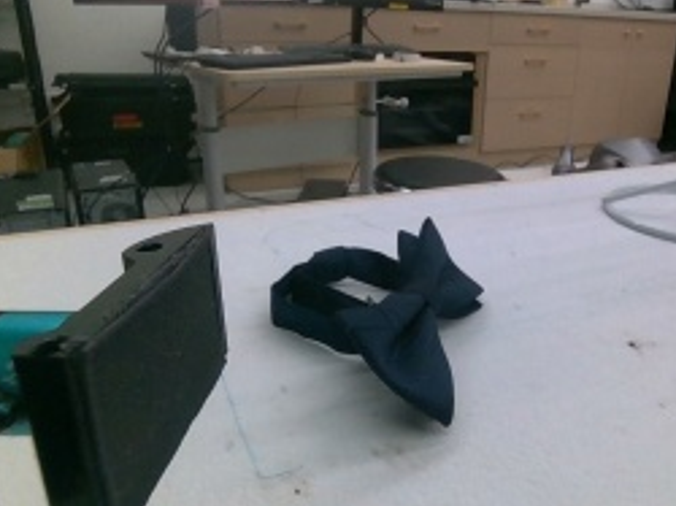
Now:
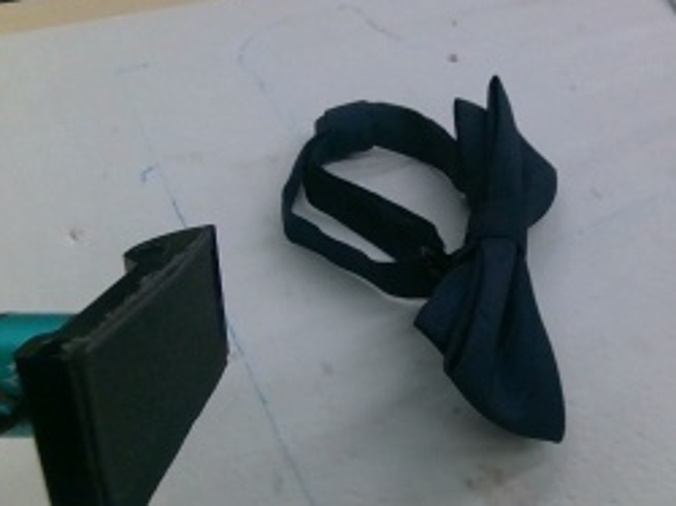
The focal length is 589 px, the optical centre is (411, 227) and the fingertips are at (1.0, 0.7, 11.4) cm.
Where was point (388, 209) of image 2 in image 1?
[345, 300]
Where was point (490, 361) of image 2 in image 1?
[390, 349]
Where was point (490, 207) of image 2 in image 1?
[412, 281]
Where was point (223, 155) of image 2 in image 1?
[238, 283]
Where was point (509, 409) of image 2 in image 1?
[408, 384]
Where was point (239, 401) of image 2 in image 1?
[214, 404]
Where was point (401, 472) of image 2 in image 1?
[324, 444]
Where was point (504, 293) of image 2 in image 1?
[409, 317]
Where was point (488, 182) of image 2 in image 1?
[413, 270]
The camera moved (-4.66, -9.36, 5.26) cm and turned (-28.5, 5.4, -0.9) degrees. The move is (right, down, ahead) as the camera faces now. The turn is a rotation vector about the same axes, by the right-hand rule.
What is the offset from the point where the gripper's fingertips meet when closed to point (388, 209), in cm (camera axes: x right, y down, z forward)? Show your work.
In image 1: (345, 300)
Lens distortion: small
Corrected for the turn = (345, 300) rotated by (28.5, -5.4, 0.9) degrees = (282, -7)
Disparity in y = -7 - 209 = -216 px
Pixels from centre = -7 - 227 = -234 px
Depth = (focal length * move down - pixels from centre * move ahead) / disparity = (589 * (-9.36) - (-234) * 5.26) / (-216) = (-5513.04 - (-1230.84)) / (-216) = -4282.2 / (-216) = 19.8 cm
Right of the camera = (x - centre x) * depth / focal length = (388 - 411) * 19.8 / 589 = -0.8 cm
Down from the camera = (y - centre y) * depth / focal length = (209 - 227) * 19.8 / 589 = -0.6 cm
From the fingertips = (right, down, depth) - fingertips = (-0.8, -0.6, 19.8) - (1.0, 0.7, 11.4) = (-1.8, -1.3, 8.4) cm
Between the fingers? no
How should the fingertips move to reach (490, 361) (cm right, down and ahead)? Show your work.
In image 1: (390, 349)
Lens distortion: small
Corrected for the turn = (390, 349) rotated by (28.5, -5.4, 0.9) degrees = (332, 48)
Disparity in y = 48 - 361 = -313 px
Pixels from centre = 48 - 227 = -179 px
Depth = (focal length * move down - pixels from centre * move ahead) / disparity = (589 * (-9.36) - (-179) * 5.26) / (-313) = (-5513.04 - (-941.54)) / (-313) = -4571.5 / (-313) = 14.6 cm
Right of the camera = (x - centre x) * depth / focal length = (490 - 411) * 14.6 / 589 = 2.0 cm
Down from the camera = (y - centre y) * depth / focal length = (361 - 227) * 14.6 / 589 = 3.3 cm
From the fingertips = (right, down, depth) - fingertips = (2.0, 3.3, 14.6) - (1.0, 0.7, 11.4) = (1.0, 2.6, 3.2) cm
Between the fingers? no
